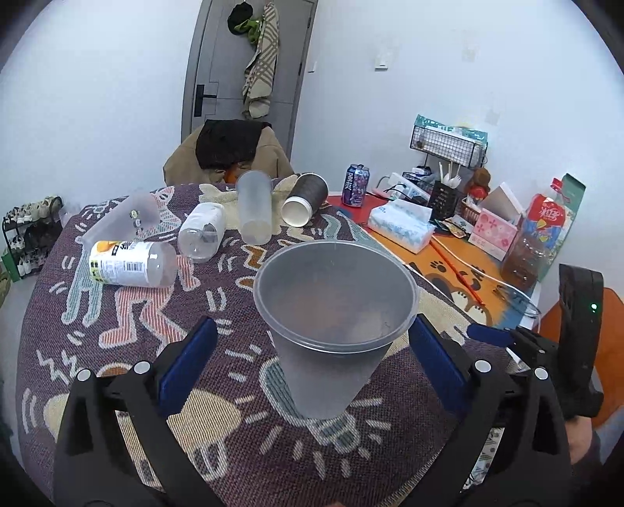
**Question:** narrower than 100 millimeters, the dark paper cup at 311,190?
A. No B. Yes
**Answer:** B

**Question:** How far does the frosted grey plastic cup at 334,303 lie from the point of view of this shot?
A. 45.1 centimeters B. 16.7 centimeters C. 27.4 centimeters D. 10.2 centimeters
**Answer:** B

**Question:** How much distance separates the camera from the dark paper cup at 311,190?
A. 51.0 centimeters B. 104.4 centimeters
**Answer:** A

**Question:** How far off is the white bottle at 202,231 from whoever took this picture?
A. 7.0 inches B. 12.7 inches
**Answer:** B

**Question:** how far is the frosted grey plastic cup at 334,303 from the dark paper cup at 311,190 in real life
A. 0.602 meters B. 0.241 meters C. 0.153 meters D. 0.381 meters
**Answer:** D

